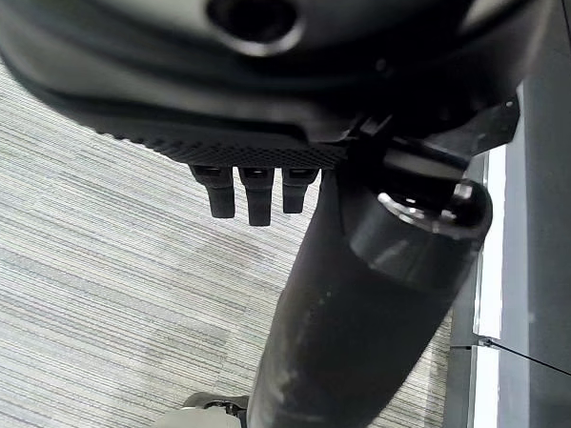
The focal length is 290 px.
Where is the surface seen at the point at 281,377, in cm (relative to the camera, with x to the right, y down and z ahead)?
(-0.1, 4.6, 8.1)

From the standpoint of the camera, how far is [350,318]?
64 millimetres

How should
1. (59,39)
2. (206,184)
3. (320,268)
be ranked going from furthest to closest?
(206,184) → (320,268) → (59,39)

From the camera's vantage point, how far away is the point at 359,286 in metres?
0.06

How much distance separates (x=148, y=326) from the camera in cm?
55.4

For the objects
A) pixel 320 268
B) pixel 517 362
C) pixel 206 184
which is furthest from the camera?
pixel 517 362

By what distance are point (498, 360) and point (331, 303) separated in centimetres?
61.5

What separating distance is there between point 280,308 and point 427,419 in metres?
0.73

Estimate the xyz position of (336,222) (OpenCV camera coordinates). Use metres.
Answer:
(0.011, 0.002, 0.063)

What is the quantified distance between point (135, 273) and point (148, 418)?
25.9 cm

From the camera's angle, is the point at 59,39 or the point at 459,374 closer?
the point at 59,39

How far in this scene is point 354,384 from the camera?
0.231ft

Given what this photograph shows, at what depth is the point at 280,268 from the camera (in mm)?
644

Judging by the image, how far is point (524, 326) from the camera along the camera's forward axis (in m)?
0.53

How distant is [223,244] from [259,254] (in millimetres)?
82

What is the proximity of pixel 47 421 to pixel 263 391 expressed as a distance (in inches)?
24.35

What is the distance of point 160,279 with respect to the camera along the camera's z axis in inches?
23.08

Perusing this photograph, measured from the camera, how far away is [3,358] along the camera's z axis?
49.1cm

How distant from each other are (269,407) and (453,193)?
8.1 centimetres

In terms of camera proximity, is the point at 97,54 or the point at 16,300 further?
the point at 16,300

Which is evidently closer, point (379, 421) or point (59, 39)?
point (59, 39)

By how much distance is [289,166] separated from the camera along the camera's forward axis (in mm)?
80

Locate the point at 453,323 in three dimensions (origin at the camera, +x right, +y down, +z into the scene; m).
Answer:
(0.395, 0.258, 0.666)
